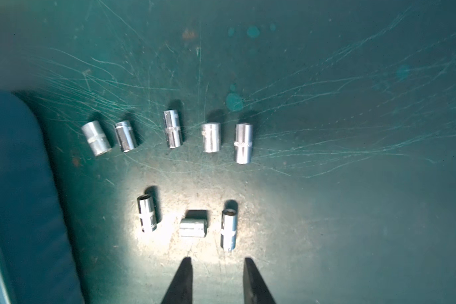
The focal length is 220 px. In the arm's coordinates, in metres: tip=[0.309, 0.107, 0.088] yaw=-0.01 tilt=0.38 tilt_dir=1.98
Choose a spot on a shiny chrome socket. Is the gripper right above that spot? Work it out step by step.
Shiny chrome socket: pixel (96, 137)
Where the gripper would land: (227, 213)
Error right in the picture ~ -0.102 m
Error up in the picture ~ 0.051 m
Picture right, in the arm's axes = (cos(yaw), sin(yaw)) = (cos(-0.01), sin(-0.01)) = (1.000, -0.010)
Picture up, in the arm's axes = (-sin(yaw), cos(yaw)) = (0.010, 1.000)
Move = error right * picture right + error up * picture up = -0.102 * (1.000, -0.010) + 0.051 * (0.010, 1.000) = (-0.101, 0.052) m
Goal = tip + move = (0.309, 0.107) + (-0.101, 0.052) = (0.208, 0.159) m
Length of the move = sqrt((-0.101)**2 + 0.052**2) = 0.114 m
Lined up (within 0.02 m)? 0.114 >= 0.02, so no
